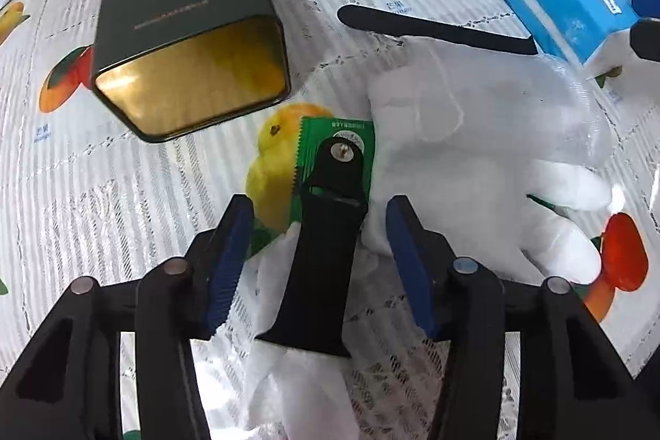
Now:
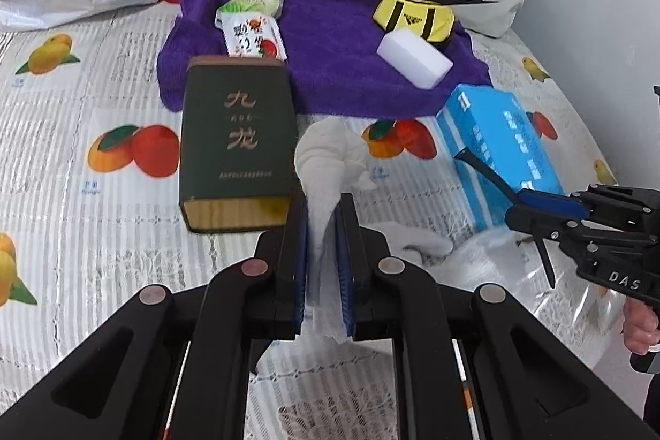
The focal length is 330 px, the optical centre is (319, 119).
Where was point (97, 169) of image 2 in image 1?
[47, 110]
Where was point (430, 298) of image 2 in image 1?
on the gripper
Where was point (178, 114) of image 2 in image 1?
hidden
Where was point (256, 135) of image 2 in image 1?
out of view
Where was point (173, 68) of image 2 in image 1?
out of view
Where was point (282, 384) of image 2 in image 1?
hidden
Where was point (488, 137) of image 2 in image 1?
out of view
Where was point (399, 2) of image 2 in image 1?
out of view
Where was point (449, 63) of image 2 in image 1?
out of view
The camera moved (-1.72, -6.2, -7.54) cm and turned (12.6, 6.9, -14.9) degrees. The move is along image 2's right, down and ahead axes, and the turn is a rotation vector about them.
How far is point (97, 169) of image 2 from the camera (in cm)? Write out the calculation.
Same point in image 1: (47, 110)
Lens distortion: too large to triangulate
Depth ≈ 22.0 cm
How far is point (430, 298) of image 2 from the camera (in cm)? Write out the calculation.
Same point in image 1: it moves with the camera, so can't triangulate
Depth ≈ 6.4 cm
